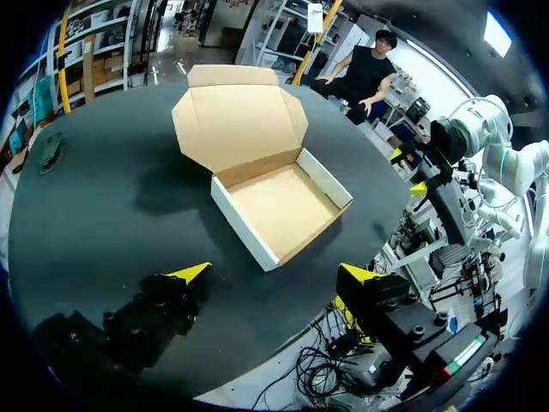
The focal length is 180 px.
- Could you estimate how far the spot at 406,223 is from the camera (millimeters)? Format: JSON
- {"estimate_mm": 1628}
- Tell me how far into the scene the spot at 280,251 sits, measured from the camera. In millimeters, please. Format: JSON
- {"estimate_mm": 246}
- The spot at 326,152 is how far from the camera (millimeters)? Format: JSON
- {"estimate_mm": 441}
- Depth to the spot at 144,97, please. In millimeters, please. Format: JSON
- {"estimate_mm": 327}
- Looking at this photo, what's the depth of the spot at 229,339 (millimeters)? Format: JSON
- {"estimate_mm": 159}
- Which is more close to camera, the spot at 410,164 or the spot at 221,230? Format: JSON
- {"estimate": "spot at 221,230"}
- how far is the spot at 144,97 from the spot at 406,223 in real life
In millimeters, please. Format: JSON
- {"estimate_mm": 2278}
